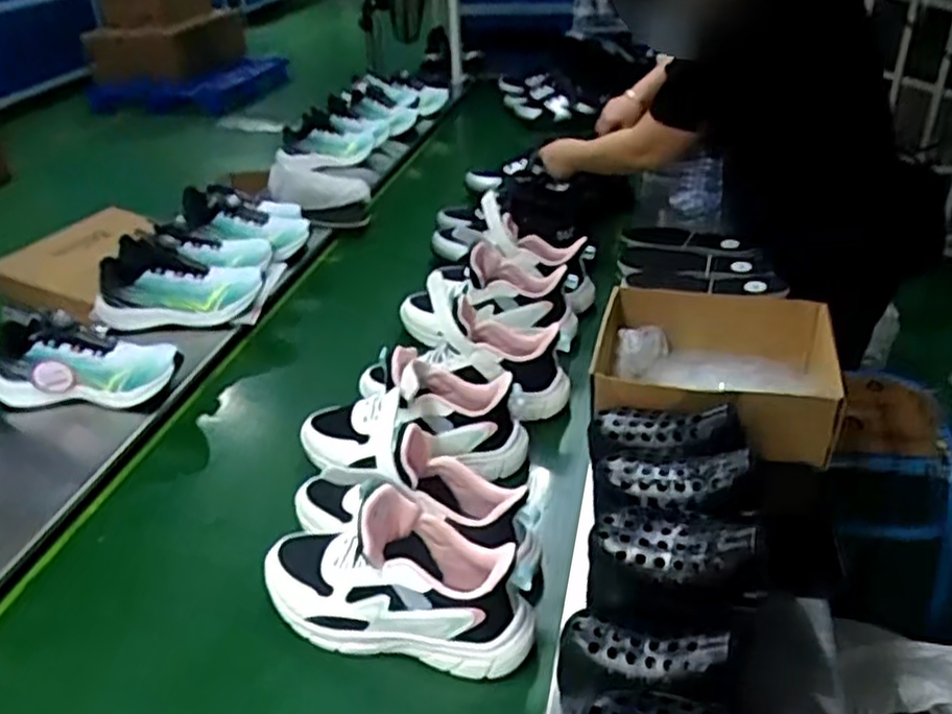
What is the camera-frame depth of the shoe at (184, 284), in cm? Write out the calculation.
Edges: (99, 264), (253, 304)
True span across the line of sight ≈ 24.7 cm
Span in pixels = √((253 - 99)² + (304 - 264)²) = 159 px
Focal length ≈ 760 px
Depth = focal length · true span / span in pixels = 760 · 24.7 / 159 = 118.1 cm
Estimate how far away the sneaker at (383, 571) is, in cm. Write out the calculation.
Edges: (263, 562), (535, 617)
True span across the line of sight ≈ 25.4 cm
Span in pixels = √((535 - 263)² + (617 - 562)²) = 278 px
Depth = focal length · true span / span in pixels = 760 · 25.4 / 278 = 69.4 cm
